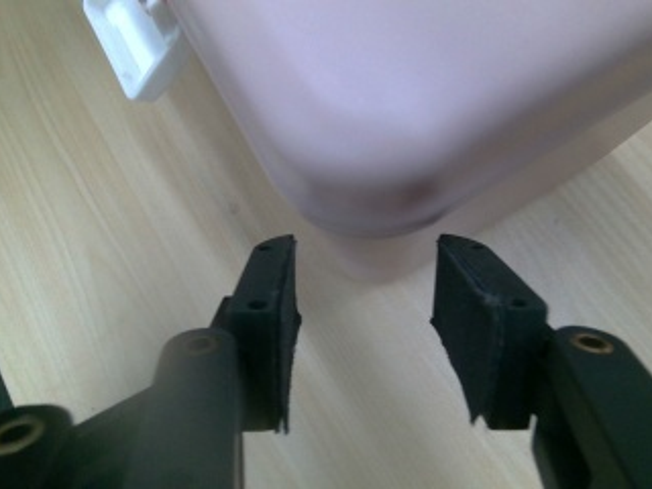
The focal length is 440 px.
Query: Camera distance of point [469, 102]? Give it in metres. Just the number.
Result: 0.093
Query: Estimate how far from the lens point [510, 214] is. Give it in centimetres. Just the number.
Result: 21.8
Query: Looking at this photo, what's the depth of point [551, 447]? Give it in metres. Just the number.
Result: 0.069
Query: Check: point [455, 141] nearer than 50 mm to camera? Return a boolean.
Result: false
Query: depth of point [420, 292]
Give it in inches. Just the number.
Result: 8.5
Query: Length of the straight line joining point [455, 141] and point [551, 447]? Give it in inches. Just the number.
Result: 2.3
